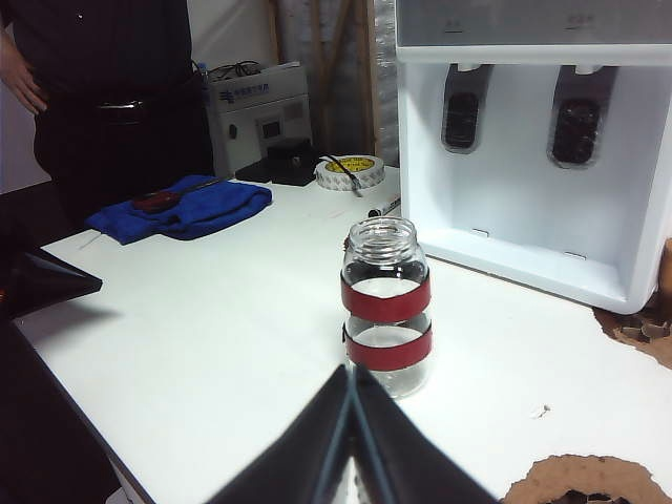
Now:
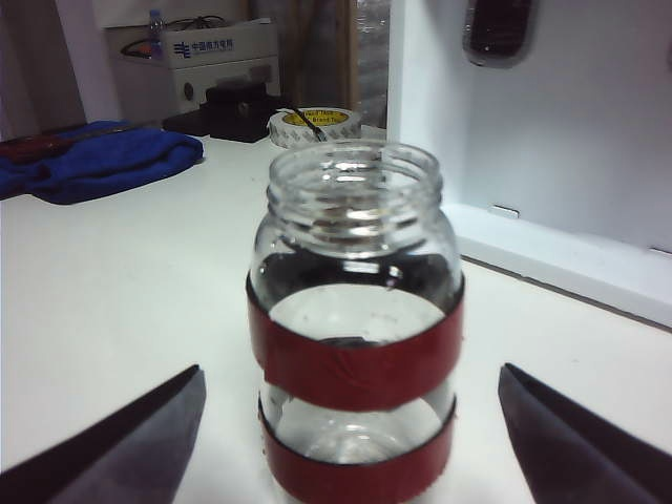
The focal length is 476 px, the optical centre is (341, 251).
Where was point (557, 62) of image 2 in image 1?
[499, 146]
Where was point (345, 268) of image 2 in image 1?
[380, 268]
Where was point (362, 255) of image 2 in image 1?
[387, 263]
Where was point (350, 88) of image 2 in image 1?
[372, 118]
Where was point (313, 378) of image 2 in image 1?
[370, 310]
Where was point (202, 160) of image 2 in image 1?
[271, 202]
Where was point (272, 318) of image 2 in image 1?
[353, 289]
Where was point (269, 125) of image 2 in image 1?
[315, 172]
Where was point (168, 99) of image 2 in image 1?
[216, 139]
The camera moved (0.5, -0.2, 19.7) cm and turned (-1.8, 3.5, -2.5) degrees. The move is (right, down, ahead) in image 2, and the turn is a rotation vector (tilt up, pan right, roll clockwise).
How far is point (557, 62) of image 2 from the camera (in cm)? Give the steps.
Match in image 1: (499, 146)
Lens distortion: small
Without the rotation = (499, 146) rotated by (1.8, -3.5, 2.5) degrees = (473, 139)
Parallax in x = 473 - 557 = -84 px
Pixels from centre = 473 - 341 = 132 px
Depth = (focal length * move right - pixels from centre * move ahead) / parallax = (476 * 0.5 - 132 * 19.7) / (-84) = (238 - 2600.4) / (-84) = -2362.4 / (-84) = 28.1 cm
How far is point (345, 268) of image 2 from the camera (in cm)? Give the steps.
Match in image 1: (380, 268)
Lens distortion: small
Without the rotation = (380, 268) rotated by (1.8, -3.5, 2.5) degrees = (350, 254)
Parallax in y = 254 - 268 = -14 px
Pixels from centre = 254 - 251 = 3 px
Depth = (focal length * move down - pixels from centre * move ahead) / parallax = (476 * (-0.2) - 3 * 19.7) / (-14) = (-95.2 - 59.1) / (-14) = -154.3 / (-14) = 11.0 cm
